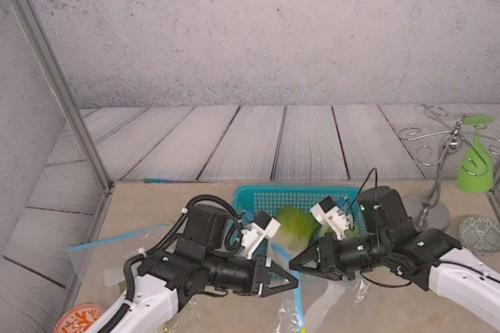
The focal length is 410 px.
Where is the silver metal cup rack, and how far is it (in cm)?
(443, 129), 93.1 cm
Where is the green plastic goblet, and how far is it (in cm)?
(476, 169), 86.7 cm
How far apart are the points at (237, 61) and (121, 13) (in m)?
0.271
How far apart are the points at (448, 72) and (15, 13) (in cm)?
98.3
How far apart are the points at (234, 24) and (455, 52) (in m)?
0.521
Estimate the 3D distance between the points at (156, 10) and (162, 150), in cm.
39.5
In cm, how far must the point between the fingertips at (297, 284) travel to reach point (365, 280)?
12.3
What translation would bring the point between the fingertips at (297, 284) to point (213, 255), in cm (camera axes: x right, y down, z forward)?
-13.8, -5.7, -6.5
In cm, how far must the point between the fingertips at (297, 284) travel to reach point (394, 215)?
21.5
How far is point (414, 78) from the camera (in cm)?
102.6
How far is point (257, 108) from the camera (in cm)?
109.0
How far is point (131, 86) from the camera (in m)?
1.036
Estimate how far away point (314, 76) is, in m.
1.026
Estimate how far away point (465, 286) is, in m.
0.530
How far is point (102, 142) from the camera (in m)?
1.163
